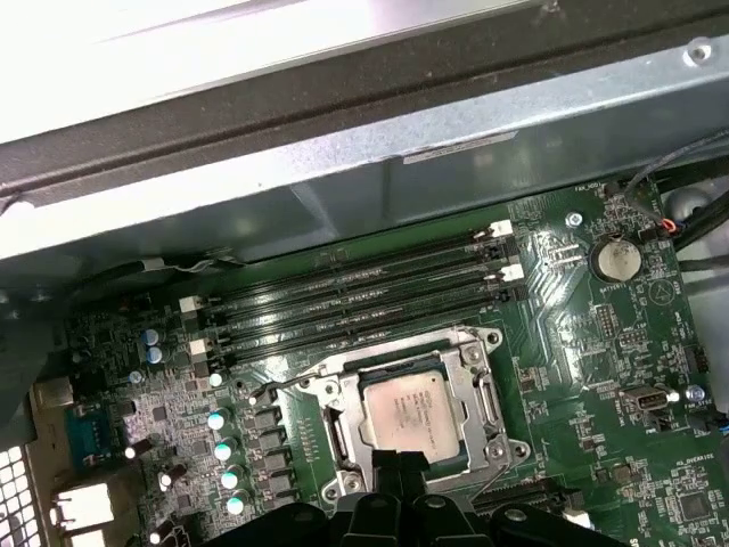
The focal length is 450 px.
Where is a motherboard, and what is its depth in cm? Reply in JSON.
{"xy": [513, 341], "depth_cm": 21.8}
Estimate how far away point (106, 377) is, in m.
0.226
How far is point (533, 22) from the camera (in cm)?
7.2
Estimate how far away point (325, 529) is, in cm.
9.8
